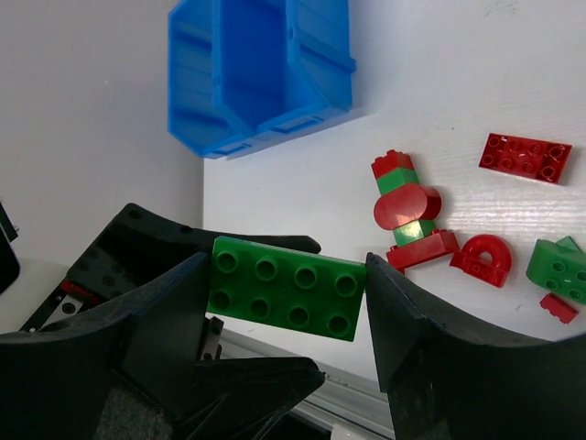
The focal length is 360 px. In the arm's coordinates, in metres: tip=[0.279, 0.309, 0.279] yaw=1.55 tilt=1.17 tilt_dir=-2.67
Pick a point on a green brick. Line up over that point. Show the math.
Green brick: pixel (304, 292)
Spot straight below the gripper: (286, 263)
Error right in the image ≈ 0.008 m
Error up in the image ≈ -0.012 m
Image right, in the arm's axes = (cos(yaw), sin(yaw)) = (cos(1.55), sin(1.55)) = (0.021, 1.000)
Image up, in the arm's axes = (-sin(yaw), cos(yaw)) = (-1.000, 0.021)
Move = error right · image right + error up · image up = 0.008 · (0.021, 1.000) + (-0.012) · (-1.000, 0.021) = (0.012, 0.008) m
New position = tip + move = (0.279, 0.309) + (0.012, 0.008) = (0.291, 0.317) m
Distance to move = √(0.012² + 0.008²) = 0.014 m
Lined up before moving (within 0.02 m)? 0.014 < 0.02, so yes
